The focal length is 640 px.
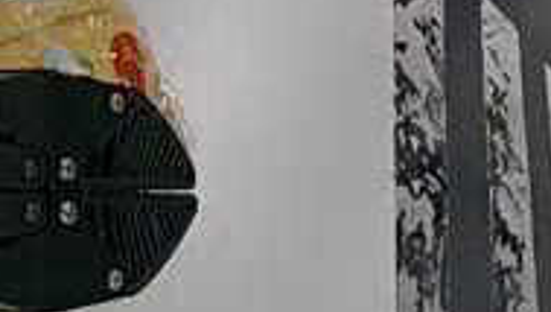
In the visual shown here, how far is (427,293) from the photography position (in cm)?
188.6

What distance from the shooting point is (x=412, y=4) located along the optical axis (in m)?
2.234

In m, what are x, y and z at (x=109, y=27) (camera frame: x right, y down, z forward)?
(-0.068, -0.053, 0.285)

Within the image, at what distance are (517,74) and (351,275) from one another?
265.9cm

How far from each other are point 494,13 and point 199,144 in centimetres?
270.4

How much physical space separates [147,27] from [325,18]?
17.2cm

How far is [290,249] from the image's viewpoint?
41.9 cm

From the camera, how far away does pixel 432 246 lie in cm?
197.5

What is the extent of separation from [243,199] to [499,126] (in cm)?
236.8

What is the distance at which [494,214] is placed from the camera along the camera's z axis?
235.1 centimetres

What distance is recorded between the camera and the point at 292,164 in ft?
1.449

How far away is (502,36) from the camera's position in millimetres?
2817

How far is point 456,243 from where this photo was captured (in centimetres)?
208.4

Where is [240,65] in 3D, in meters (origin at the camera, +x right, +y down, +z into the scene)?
(-0.021, -0.058, 0.427)

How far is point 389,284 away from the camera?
48.7 centimetres

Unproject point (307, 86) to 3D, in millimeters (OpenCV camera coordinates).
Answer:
(25, -51, 472)

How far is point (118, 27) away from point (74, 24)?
0.022m

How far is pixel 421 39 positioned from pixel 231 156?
1.949m
